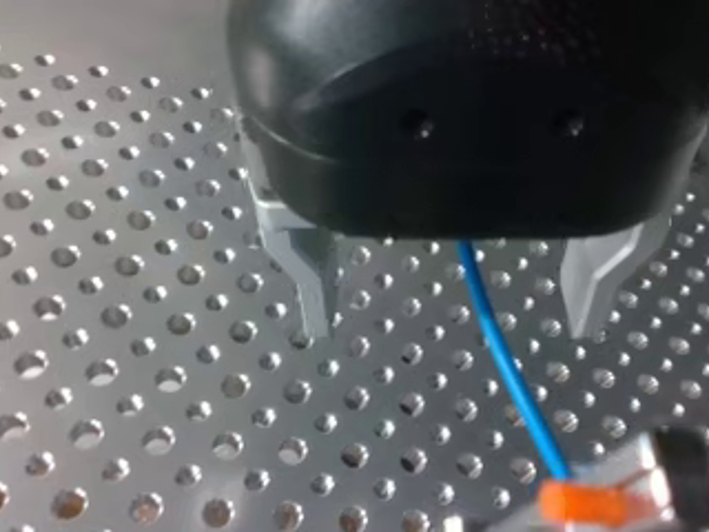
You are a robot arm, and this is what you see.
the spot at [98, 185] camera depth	252mm
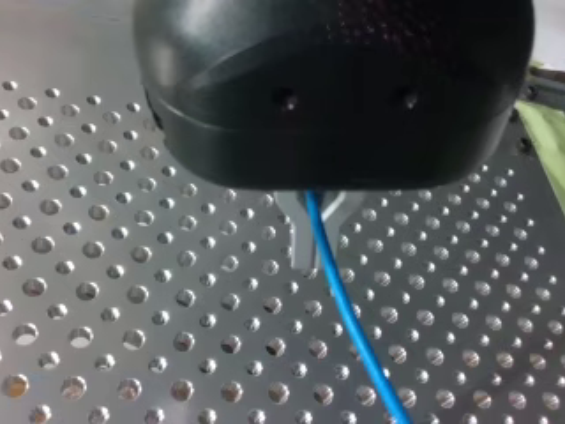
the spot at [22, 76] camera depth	274mm
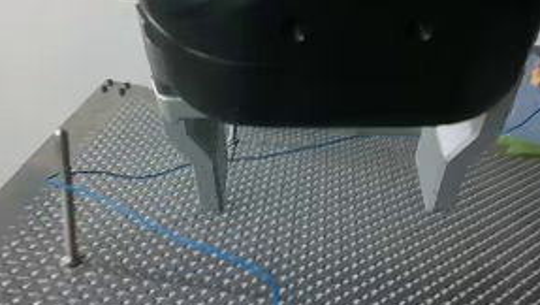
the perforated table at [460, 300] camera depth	618mm
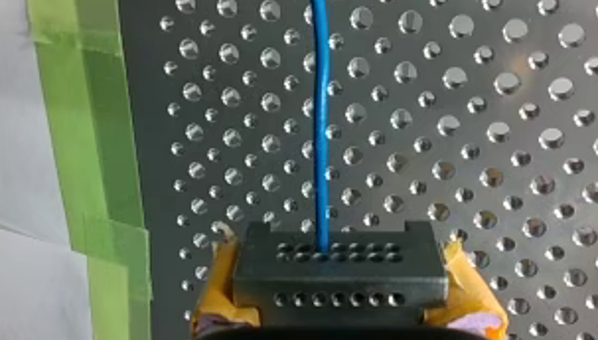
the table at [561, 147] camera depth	232mm
